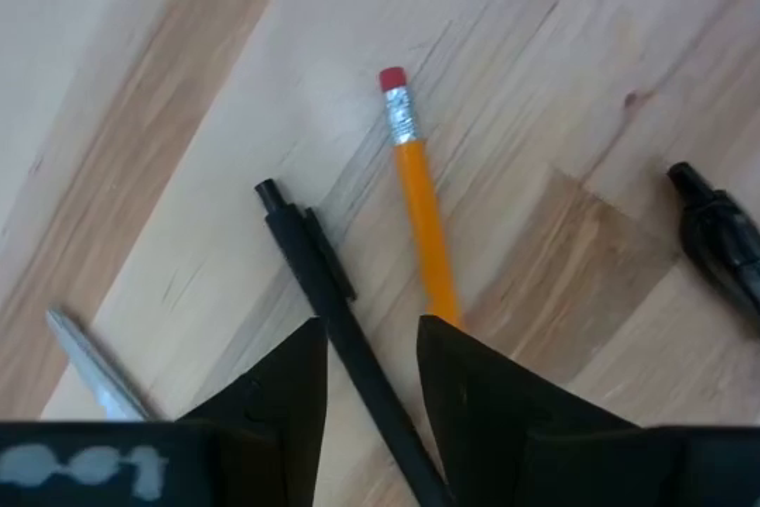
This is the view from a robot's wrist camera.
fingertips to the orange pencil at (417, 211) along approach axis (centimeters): 2.1
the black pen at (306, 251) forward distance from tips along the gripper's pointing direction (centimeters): 2.4
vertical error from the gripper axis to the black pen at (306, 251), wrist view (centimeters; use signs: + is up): 1.4
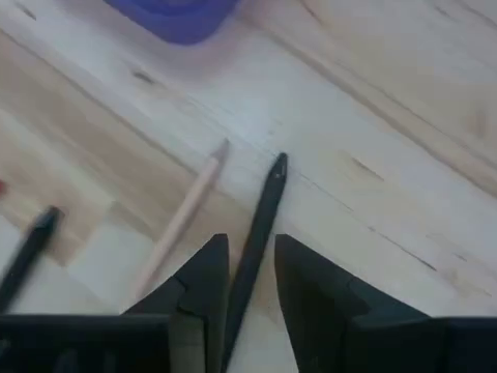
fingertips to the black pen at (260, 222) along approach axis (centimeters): 5.2
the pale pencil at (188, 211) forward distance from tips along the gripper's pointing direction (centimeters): 5.9
